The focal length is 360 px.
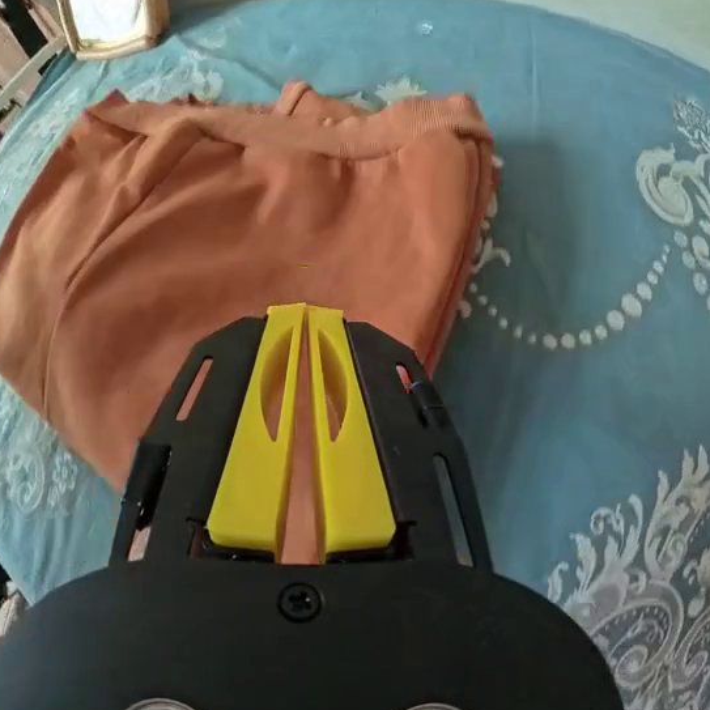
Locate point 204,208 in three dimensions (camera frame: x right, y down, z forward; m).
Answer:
(-0.128, -0.126, 0.280)

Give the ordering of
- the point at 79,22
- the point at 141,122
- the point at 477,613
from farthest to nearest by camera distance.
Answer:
the point at 79,22, the point at 141,122, the point at 477,613

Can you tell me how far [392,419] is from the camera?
3.31 inches

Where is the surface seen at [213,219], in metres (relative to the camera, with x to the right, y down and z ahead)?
(-0.120, -0.116, 0.282)

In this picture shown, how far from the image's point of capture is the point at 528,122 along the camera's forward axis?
30.5cm

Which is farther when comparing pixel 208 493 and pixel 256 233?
pixel 256 233

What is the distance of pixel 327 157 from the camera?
297mm

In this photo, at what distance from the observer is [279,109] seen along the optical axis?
33.2 centimetres

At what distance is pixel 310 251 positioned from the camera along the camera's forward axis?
0.916ft

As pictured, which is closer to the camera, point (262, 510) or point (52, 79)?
point (262, 510)

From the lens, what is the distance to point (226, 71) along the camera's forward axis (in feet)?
1.340

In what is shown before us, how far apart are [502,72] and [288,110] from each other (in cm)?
25.5

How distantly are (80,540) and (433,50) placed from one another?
0.665 m

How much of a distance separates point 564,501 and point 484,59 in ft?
1.511

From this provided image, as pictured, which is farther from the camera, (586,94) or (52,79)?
(52,79)

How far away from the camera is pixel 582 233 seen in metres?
0.268

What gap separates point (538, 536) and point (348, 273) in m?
0.229

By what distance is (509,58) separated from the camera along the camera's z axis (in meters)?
0.332

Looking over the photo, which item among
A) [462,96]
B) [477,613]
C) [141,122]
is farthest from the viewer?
[141,122]

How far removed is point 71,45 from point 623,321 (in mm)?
1200

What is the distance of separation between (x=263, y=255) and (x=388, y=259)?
0.101 metres

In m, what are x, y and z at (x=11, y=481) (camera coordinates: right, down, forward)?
(-0.374, 0.155, 0.278)

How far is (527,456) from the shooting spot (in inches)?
9.15
